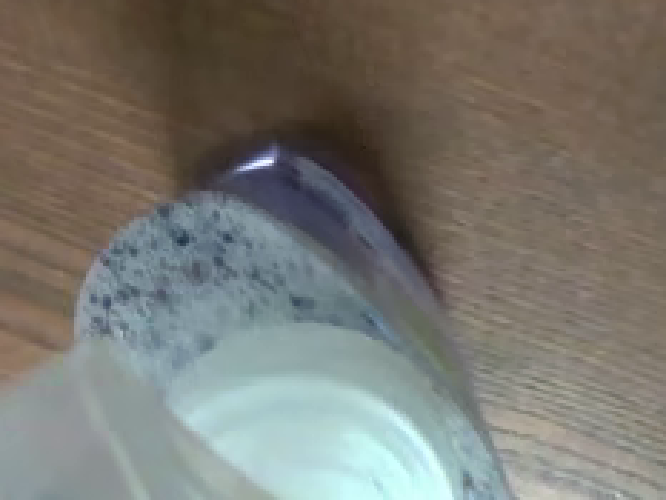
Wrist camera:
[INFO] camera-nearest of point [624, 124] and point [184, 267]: Point [184, 267]
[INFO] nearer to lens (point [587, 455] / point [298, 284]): Point [298, 284]
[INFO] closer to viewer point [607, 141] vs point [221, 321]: Point [221, 321]
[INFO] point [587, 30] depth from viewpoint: 22 centimeters
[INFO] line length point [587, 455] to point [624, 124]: 9 centimeters
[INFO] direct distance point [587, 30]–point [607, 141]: 3 centimeters
